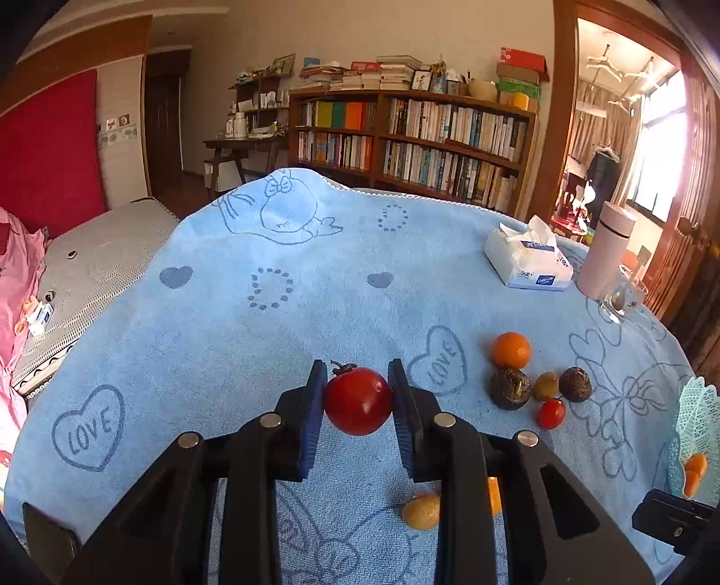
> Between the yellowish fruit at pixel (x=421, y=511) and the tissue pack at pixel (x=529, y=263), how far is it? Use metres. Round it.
0.32 m
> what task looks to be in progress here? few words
Picking up or moving produce with a gripper
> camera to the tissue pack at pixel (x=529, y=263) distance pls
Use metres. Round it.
0.32 m
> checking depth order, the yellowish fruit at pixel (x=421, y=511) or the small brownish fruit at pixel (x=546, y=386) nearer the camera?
the yellowish fruit
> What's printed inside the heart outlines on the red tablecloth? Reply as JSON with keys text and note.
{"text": "LOVE", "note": "the cloth is blue, not red"}
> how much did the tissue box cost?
Can't tell from the photo.
